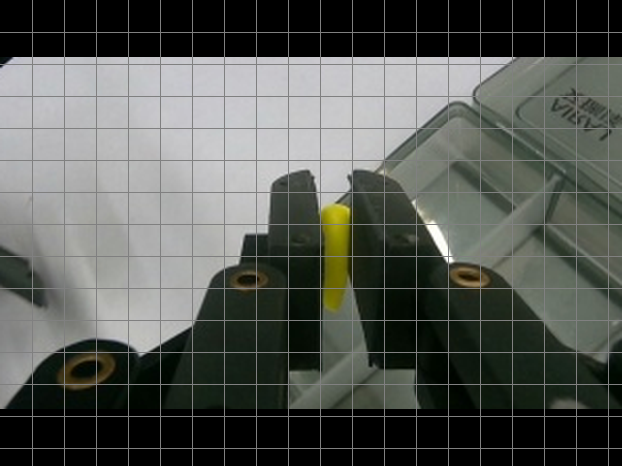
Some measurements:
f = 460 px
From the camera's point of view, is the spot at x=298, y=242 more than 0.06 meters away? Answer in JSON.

{"result": true}

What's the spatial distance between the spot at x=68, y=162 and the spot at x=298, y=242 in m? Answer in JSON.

{"result_m": 0.279}

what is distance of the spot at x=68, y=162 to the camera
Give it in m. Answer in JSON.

{"result_m": 0.300}

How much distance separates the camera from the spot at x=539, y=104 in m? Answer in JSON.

{"result_m": 0.193}

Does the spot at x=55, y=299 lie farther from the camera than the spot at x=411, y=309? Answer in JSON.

{"result": true}

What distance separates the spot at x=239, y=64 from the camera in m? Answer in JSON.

{"result_m": 0.282}

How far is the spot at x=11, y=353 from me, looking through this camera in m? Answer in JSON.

{"result_m": 0.256}

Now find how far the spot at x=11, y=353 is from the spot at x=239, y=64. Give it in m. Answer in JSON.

{"result_m": 0.218}

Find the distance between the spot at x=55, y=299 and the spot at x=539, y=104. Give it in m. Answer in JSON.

{"result_m": 0.271}

